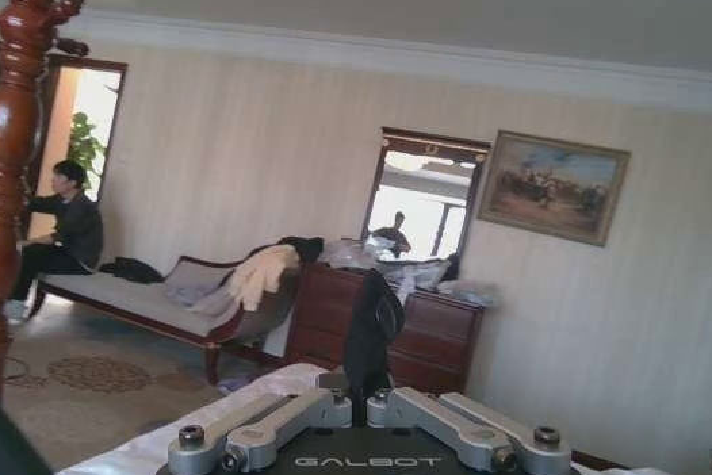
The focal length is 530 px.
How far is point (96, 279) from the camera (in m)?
3.869
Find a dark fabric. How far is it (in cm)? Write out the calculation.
Pixel: (79, 232)
Edge pixels: (50, 196), (101, 248)
Apparent size = sqrt((101 - 50)^2 + (248 - 196)^2) = 73 px
Actual size: about 50.7 cm
Depth = focal length * actual size / apparent size = 530 * 50.7 / 73 = 368.1 cm
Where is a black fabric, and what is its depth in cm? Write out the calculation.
Pixel: (133, 269)
Edge pixels: (107, 262), (163, 279)
Apparent size = sqrt((163 - 107)^2 + (279 - 262)^2) = 59 px
Actual size: about 46.3 cm
Depth = focal length * actual size / apparent size = 530 * 46.3 / 59 = 415.9 cm
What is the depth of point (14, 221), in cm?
89.3
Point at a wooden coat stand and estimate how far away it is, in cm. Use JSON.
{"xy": [42, 2], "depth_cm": 87.1}
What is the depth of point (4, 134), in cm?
87.1
